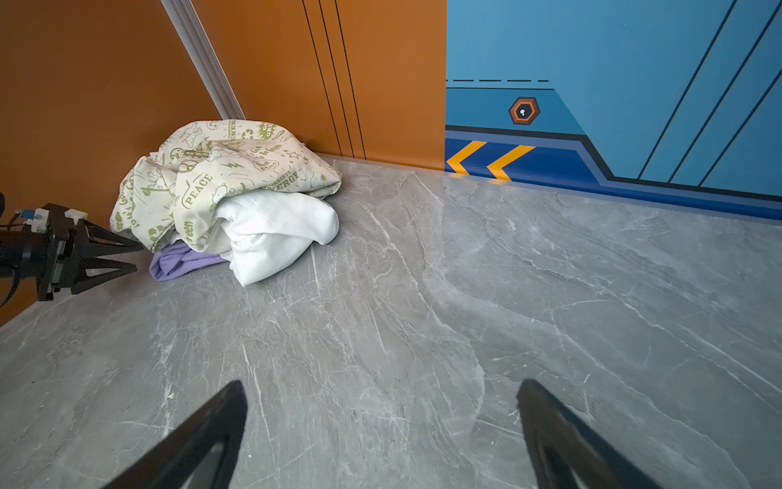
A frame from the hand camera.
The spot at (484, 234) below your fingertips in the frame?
No.

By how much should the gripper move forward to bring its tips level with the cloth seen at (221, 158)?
Estimated 37.1 centimetres.

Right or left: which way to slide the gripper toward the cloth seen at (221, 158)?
It's left for the cloth seen at (221, 158).

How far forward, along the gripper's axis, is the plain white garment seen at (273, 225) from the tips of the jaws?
Still 31.6 centimetres.

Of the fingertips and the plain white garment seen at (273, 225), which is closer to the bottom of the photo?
The fingertips are closer to the bottom edge than the plain white garment seen at (273, 225).

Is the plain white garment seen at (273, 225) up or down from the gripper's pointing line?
The gripper should go down.

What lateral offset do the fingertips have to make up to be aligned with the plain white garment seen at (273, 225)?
15.9 centimetres to the left, more or less.

